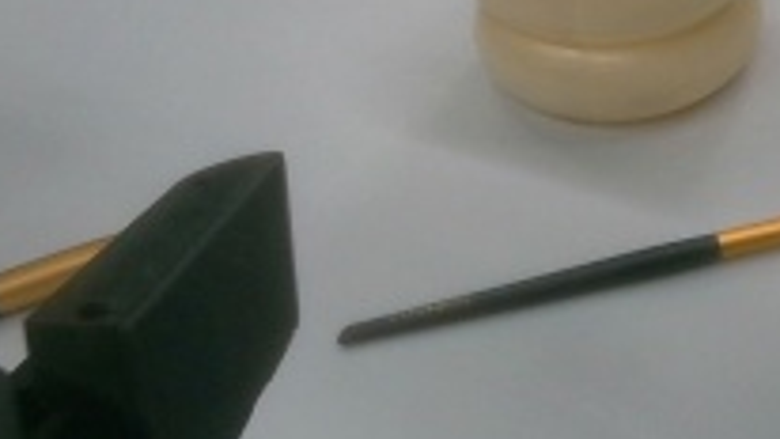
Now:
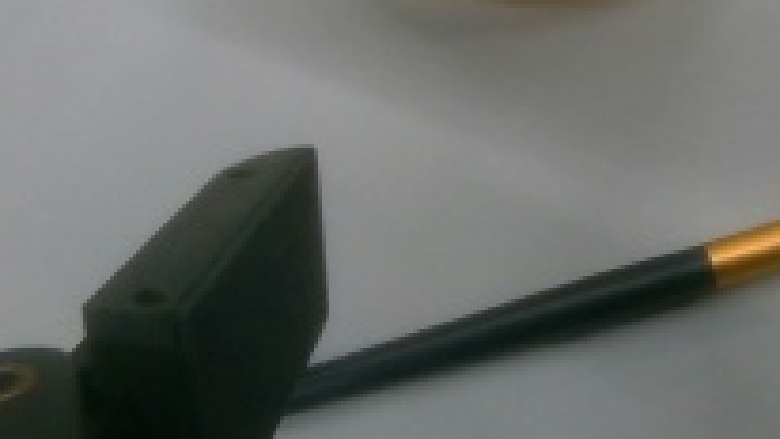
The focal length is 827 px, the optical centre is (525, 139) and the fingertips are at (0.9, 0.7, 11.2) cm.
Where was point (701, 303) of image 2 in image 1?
[711, 267]
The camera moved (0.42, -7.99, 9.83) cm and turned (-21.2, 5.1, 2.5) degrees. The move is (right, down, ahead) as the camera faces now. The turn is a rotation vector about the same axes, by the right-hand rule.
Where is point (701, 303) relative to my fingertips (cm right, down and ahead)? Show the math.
Same point in image 1: (711, 267)
Lens distortion: small
With the camera's turn undone = (711, 267) rotated by (21.2, -5.1, -2.5) degrees = (635, -49)
Shift in y = -49 - 303 = -352 px
Pixels from centre = -49 - 139 = -188 px
Depth = (focal length * move down - pixels from centre * move ahead) / shift = (827 * (-7.99) - (-188) * 9.83) / (-352) = (-6607.73 - (-1848.04)) / (-352) = -4759.69 / (-352) = 13.5 cm
Right of the camera = (x - centre x) * depth / focal length = (701 - 525) * 13.5 / 827 = 2.9 cm
Down from the camera = (y - centre y) * depth / focal length = (303 - 139) * 13.5 / 827 = 2.7 cm
Offset = (right, down, depth) - fingertips = (2.9, 2.7, 13.5) - (0.9, 0.7, 11.2) = (2.0, 2.0, 2.3) cm
Between the fingers? no
